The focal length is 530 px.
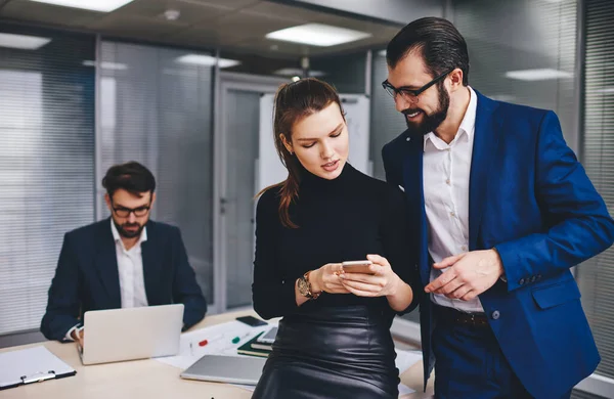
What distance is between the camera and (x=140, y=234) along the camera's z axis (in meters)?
2.86

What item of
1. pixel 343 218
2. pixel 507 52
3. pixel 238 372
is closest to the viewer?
pixel 343 218

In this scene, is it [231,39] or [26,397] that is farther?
[231,39]

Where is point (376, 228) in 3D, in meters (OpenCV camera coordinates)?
(0.21, 0.09, 1.58)

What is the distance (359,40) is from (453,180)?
377 cm

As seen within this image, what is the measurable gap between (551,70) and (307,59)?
128 inches

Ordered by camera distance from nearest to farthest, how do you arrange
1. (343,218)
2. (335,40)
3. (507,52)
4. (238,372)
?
1. (343,218)
2. (238,372)
3. (507,52)
4. (335,40)

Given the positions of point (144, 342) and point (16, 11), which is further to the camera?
point (16, 11)

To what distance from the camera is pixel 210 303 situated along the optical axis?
5.86 metres

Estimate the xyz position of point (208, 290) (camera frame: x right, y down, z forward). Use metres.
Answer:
(-1.07, 0.99, 5.80)

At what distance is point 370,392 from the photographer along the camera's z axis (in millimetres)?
1474

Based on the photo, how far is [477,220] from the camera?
1.60 metres

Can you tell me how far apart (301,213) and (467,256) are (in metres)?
0.50

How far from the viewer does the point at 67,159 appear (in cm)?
484

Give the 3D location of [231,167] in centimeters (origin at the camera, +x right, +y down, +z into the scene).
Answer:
(-85, -37, 604)

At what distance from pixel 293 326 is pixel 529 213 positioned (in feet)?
2.53

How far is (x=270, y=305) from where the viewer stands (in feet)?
5.32

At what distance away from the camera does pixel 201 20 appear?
4.62 metres

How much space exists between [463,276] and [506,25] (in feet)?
9.94

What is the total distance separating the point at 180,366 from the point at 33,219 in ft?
11.0

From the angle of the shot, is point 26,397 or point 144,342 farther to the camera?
point 144,342

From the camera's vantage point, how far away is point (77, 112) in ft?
16.0

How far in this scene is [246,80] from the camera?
19.6 ft
